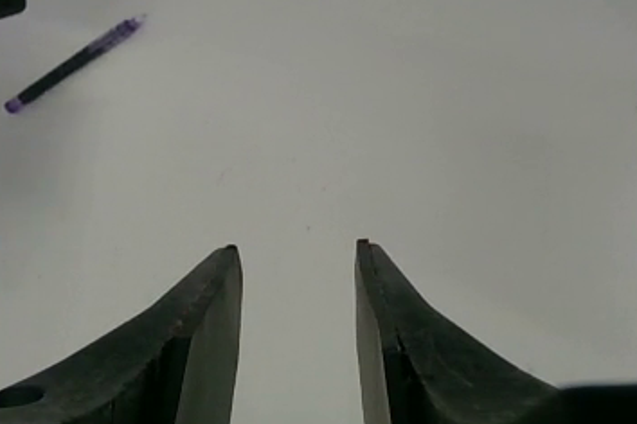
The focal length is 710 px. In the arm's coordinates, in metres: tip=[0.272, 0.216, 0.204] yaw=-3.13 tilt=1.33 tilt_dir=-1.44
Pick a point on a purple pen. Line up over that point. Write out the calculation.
Purple pen: at (128, 27)
Going straight down, the gripper lands at: (502, 371)
Error right in the image ≈ -0.215 m
Error up in the image ≈ 0.234 m
Image right, in the arm's axes = (cos(yaw), sin(yaw)) = (cos(-3.13), sin(-3.13)) = (-1.000, -0.012)
Image up, in the arm's axes = (-sin(yaw), cos(yaw)) = (0.012, -1.000)
Move = error right × image right + error up × image up = -0.215 × (-1.000, -0.012) + 0.234 × (0.012, -1.000) = (0.218, -0.231) m
Target = tip + move = (0.272, 0.216) + (0.218, -0.231) = (0.490, -0.015) m
Distance to move = √(0.218² + (-0.231)²) = 0.318 m
Lined up before the move (within 0.02 m)? 0.318 ≥ 0.02, so no
